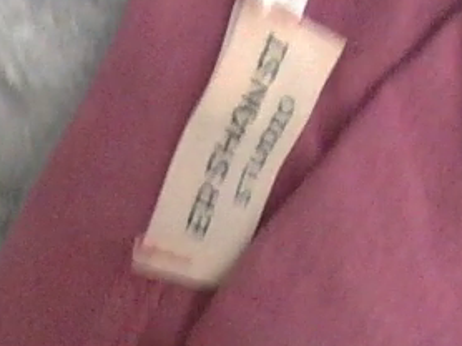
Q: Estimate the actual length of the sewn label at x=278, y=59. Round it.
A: close to 4 cm
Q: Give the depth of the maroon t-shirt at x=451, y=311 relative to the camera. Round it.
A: I'd estimate 11 cm.
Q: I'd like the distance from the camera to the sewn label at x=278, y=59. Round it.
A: 9 cm or so.
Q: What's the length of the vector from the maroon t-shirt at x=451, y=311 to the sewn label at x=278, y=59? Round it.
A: ~5 cm
